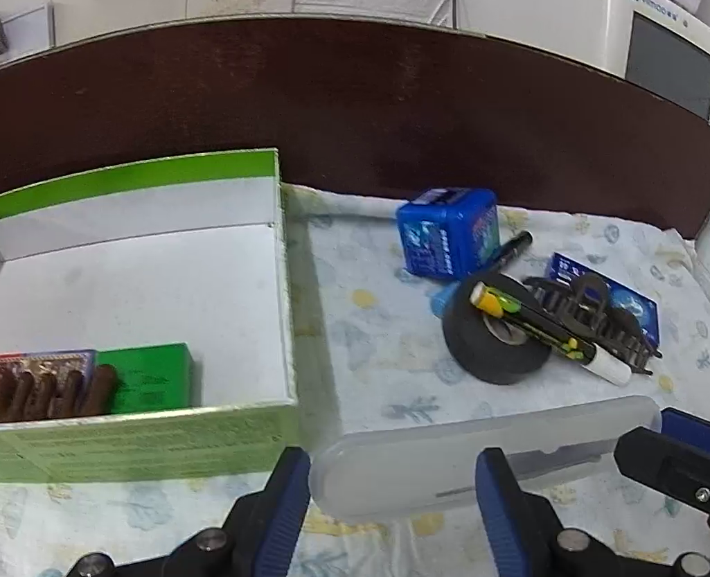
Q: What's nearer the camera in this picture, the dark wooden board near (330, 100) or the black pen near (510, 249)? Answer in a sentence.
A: Measured from the camera, the closer of the dark wooden board near (330, 100) and the black pen near (510, 249) is the dark wooden board.
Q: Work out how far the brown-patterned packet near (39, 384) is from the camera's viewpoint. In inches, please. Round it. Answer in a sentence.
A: The camera sees the brown-patterned packet near (39, 384) at a depth of 7 in.
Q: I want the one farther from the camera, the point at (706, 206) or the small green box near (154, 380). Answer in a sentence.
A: Comparing the point at (706, 206) with the small green box near (154, 380), the object at greater depth is the point at (706, 206).
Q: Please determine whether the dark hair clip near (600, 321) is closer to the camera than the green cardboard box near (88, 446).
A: no
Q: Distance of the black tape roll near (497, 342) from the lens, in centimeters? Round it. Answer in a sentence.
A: Measured from the camera, the black tape roll near (497, 342) is 25 cm away.
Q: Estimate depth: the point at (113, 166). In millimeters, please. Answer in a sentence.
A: The estimated depth of the point at (113, 166) from the camera is 273 mm.
